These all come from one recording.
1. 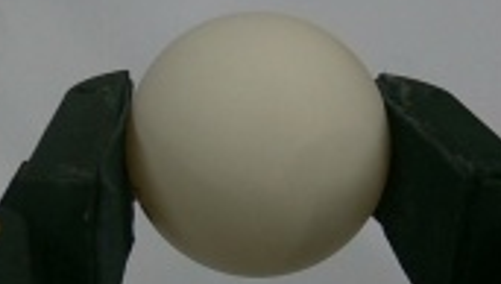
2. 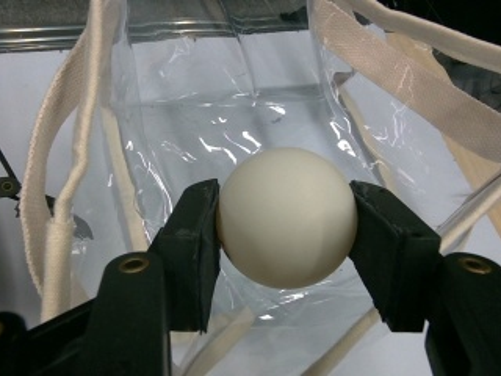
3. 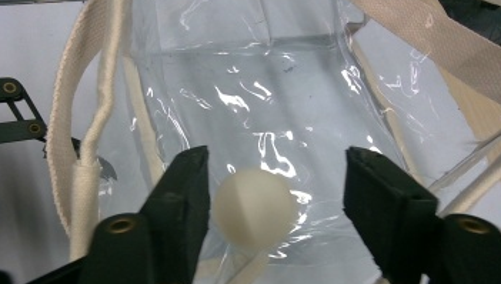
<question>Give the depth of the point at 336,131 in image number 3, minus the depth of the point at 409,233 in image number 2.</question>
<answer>23.7cm</answer>
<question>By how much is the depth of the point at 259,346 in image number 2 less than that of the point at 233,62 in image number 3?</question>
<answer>6.0cm</answer>
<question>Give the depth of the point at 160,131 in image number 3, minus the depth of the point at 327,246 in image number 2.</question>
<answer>18.5cm</answer>
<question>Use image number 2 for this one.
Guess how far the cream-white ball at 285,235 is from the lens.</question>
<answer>8.1cm</answer>
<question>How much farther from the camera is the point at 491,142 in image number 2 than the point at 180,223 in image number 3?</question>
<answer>11.3cm</answer>
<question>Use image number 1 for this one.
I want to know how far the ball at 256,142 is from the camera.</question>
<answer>8.0cm</answer>
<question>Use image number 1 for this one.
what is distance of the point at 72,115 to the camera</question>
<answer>8.7cm</answer>
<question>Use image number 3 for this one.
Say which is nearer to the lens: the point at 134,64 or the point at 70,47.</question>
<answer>The point at 70,47</answer>
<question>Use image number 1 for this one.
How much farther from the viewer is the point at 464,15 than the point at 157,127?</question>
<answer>23.9cm</answer>
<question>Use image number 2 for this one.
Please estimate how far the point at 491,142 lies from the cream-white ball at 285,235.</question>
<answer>16.5cm</answer>
